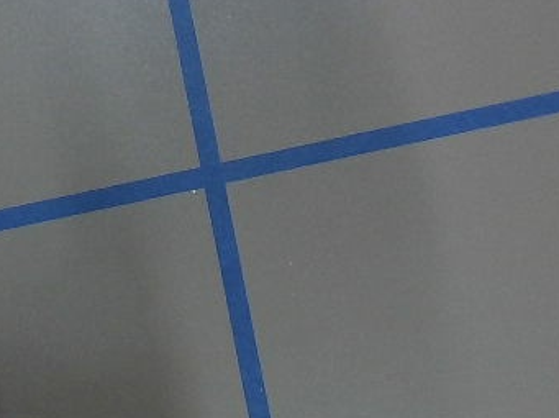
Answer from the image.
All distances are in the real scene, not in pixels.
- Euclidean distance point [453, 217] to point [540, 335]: 6.6 centimetres
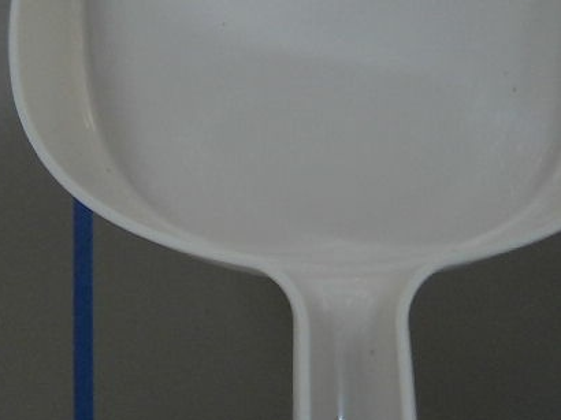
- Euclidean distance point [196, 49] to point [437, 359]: 22.9 centimetres
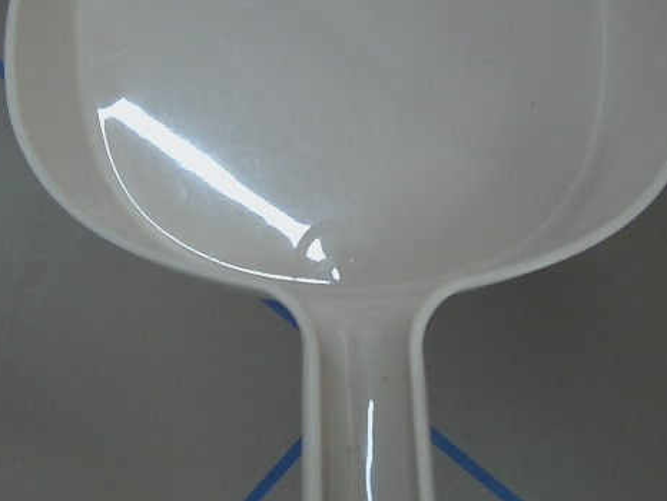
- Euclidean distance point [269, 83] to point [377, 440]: 12.8 centimetres
